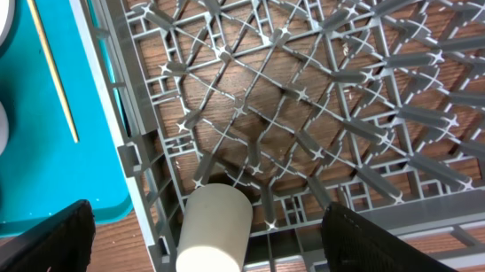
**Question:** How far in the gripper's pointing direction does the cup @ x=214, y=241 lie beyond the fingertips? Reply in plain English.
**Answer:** Along the tool axis, the cup @ x=214, y=241 sits beyond the tool tip by 10.7 centimetres.

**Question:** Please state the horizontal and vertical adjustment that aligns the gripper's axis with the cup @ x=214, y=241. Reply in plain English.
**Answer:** The alignment correction needed for the cup @ x=214, y=241 in the gripper's own frame is 0.6 centimetres right and 13.4 centimetres down.

